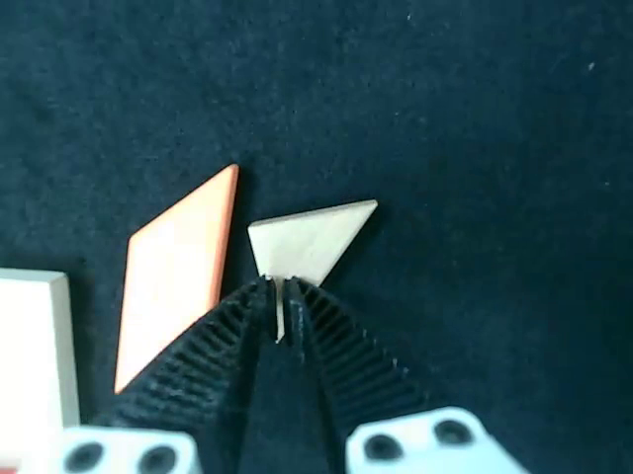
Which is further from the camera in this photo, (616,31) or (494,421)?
(494,421)

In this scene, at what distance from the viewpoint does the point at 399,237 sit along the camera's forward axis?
12.8cm

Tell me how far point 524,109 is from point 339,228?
0.058 meters

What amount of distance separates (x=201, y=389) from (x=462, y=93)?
97 mm

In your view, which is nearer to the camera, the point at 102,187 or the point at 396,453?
the point at 396,453

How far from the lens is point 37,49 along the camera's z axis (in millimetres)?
122

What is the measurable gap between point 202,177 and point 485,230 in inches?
3.19

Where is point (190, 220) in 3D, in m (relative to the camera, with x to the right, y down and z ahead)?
(-0.033, -0.003, 0.123)

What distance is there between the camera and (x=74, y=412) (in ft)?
0.476

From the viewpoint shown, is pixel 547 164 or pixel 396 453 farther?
pixel 547 164

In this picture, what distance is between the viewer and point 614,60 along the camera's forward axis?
116 mm

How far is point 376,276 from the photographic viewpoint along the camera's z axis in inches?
5.14

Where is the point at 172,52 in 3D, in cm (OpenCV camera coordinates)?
(-3.7, -4.8, 12.1)

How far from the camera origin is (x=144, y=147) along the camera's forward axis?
0.126 m

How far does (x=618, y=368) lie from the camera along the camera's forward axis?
0.133 m

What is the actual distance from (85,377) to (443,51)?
5.64 inches

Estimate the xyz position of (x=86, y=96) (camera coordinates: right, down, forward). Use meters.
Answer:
(-0.062, -0.037, 0.124)

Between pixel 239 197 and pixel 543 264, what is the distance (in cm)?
8.8

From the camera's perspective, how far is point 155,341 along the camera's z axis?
0.131 meters

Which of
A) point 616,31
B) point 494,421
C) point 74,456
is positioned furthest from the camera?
point 494,421

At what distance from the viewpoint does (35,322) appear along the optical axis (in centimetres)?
13.5

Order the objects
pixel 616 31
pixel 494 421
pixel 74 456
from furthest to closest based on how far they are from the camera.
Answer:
1. pixel 494 421
2. pixel 616 31
3. pixel 74 456

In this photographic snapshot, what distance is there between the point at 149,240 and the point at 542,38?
0.383ft
